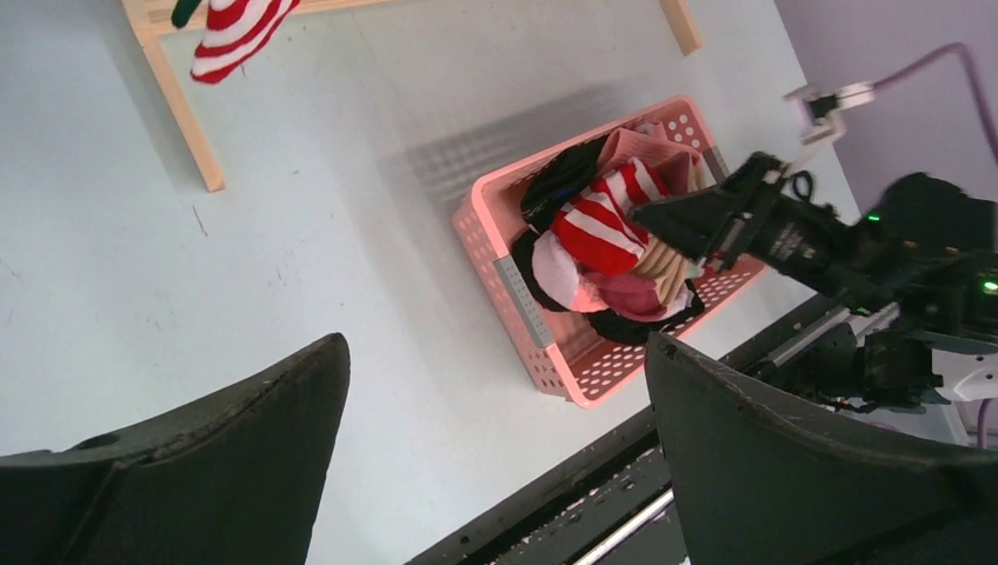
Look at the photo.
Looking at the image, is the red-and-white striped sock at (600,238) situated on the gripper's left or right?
right
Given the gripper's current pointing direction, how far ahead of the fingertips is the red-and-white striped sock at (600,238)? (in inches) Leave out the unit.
9.2
